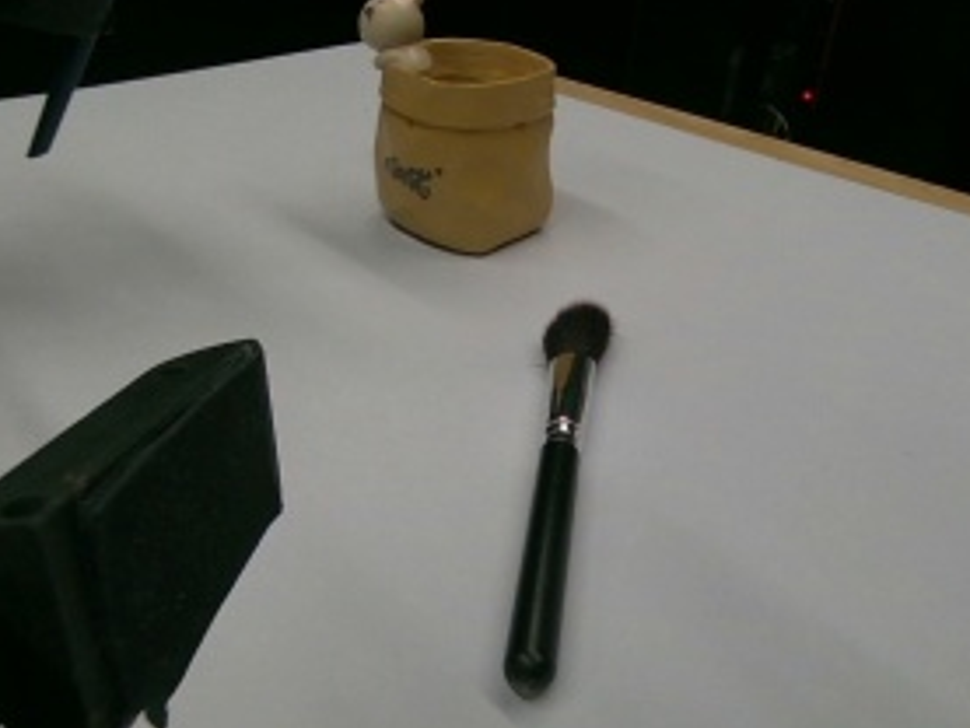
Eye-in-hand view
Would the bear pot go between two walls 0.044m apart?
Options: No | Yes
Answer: No
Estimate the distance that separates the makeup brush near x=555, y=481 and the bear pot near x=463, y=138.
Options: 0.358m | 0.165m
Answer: 0.165m
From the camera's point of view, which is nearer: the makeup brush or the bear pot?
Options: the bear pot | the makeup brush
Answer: the makeup brush
